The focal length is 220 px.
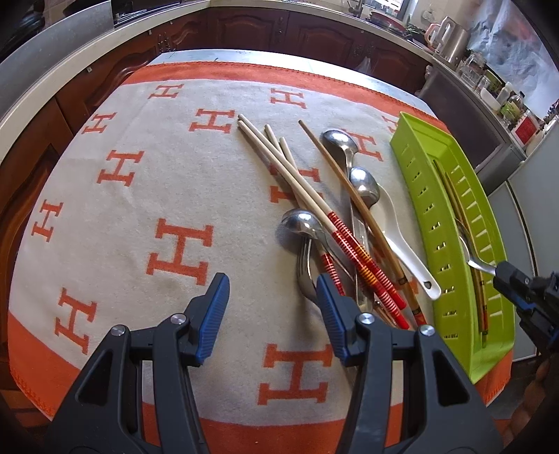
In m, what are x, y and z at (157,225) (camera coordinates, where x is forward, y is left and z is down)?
(0.149, 0.089, 0.004)

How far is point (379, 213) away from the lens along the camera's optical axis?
174 millimetres

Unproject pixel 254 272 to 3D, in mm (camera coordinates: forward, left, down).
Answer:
(144, 13, 36)

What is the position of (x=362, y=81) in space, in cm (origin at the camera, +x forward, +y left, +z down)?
(35.3, -18.4, -28.9)

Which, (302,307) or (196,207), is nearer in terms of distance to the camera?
(302,307)

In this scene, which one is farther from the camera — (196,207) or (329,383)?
(196,207)

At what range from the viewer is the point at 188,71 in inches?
10.72

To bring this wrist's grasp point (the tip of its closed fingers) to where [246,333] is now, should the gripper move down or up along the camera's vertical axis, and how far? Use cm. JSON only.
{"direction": "down", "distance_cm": 3.8}

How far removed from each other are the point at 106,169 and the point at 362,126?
308mm

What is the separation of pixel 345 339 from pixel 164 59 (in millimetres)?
523

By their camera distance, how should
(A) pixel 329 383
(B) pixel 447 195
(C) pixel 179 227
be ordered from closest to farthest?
(A) pixel 329 383, (C) pixel 179 227, (B) pixel 447 195

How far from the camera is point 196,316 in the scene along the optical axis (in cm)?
7.9

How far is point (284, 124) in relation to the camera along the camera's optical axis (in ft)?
0.737

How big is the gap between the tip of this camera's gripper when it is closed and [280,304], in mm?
23

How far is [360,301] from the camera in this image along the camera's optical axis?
0.131 m

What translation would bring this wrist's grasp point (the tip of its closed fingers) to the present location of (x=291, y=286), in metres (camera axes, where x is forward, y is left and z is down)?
(0.012, -0.013, 0.011)

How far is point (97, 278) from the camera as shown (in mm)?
120

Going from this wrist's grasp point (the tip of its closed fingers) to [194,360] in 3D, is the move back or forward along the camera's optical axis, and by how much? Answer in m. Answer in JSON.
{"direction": "back", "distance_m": 0.068}

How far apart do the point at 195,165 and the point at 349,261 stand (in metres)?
0.152

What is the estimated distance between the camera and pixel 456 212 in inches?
7.92

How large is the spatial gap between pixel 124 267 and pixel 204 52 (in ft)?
1.433

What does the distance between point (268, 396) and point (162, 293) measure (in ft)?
0.324

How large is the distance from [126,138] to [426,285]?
321 millimetres

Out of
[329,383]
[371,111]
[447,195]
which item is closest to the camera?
[329,383]

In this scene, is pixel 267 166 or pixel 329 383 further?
pixel 267 166

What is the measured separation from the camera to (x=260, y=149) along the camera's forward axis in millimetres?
197

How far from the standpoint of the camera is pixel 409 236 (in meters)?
0.177
